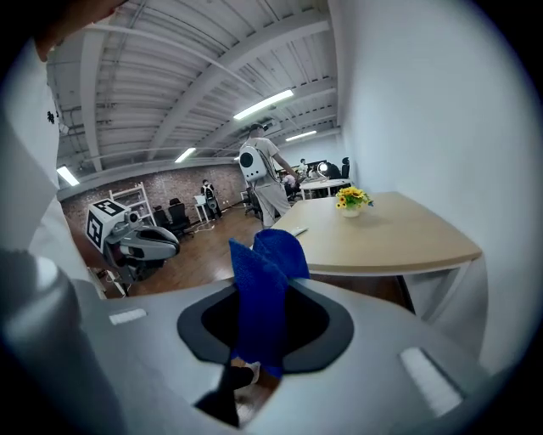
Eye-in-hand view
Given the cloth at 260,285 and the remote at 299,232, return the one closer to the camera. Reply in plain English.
The closer one is the cloth.

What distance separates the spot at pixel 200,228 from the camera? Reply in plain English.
I'd estimate 3.79 metres.

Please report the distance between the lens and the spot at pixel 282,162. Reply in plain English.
Maybe 1.58 metres.

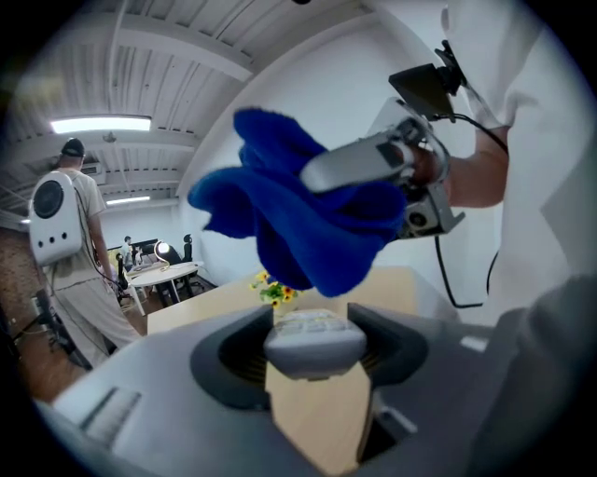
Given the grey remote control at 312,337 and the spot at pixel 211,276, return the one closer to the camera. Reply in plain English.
The closer one is the grey remote control at 312,337.

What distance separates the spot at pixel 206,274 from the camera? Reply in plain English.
I'd estimate 2.69 metres.

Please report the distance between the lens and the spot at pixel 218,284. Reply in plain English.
Maybe 2.33 metres.

